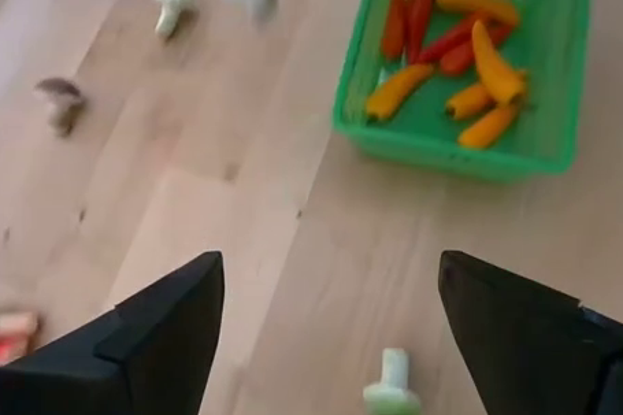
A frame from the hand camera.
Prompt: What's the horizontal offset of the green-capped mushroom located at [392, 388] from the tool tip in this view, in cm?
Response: right by 3.8

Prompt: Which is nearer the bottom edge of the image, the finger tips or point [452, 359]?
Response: point [452, 359]

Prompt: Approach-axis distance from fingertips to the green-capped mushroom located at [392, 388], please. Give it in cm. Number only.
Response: 7.1

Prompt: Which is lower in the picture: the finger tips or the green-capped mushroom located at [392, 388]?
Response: the green-capped mushroom located at [392, 388]

